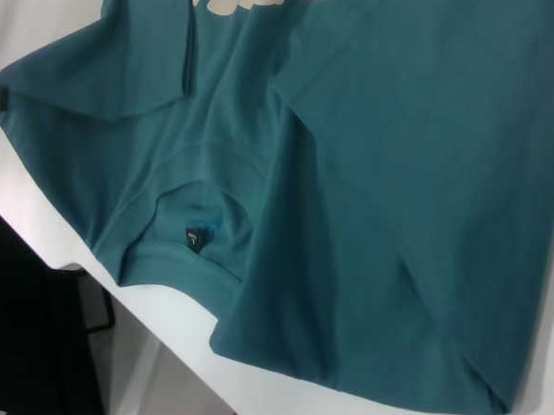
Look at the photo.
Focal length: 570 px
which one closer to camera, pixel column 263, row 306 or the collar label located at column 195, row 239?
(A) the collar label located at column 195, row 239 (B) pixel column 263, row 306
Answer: B
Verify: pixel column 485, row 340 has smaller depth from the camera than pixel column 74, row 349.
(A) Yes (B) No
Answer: A
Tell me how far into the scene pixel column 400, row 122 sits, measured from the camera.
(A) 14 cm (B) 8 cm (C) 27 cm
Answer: C
